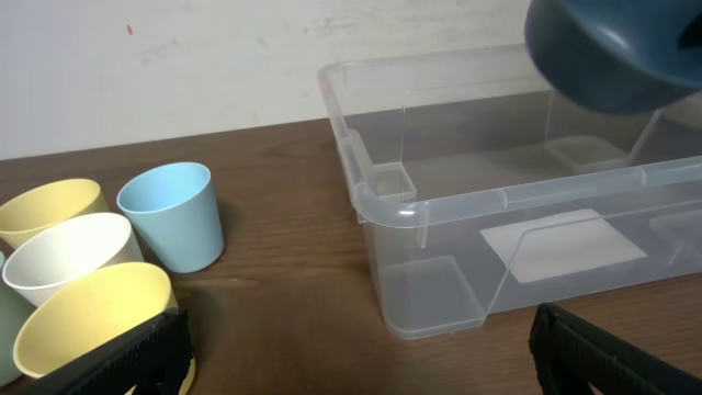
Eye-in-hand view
**Sideways adjustment for the container at (524, 195), in cm? A rough figure will do.**
right by 9 centimetres

**Is it a move to the right to line the TCP up with the pale yellow cup at (64, 199)? Return a boolean.**
false

**How far does the TCP still need to travel forward to reach the level of the pale yellow cup at (64, 199), in cm? A rough figure will do.**
22 centimetres

**Distance of the white cup at (89, 243) from the gripper fingertips, in cm? A rough figure will do.**
28 centimetres

**Forward distance along the tool axis, fingertips to the container at (524, 195), in cm? A rough figure will do.**
10 centimetres

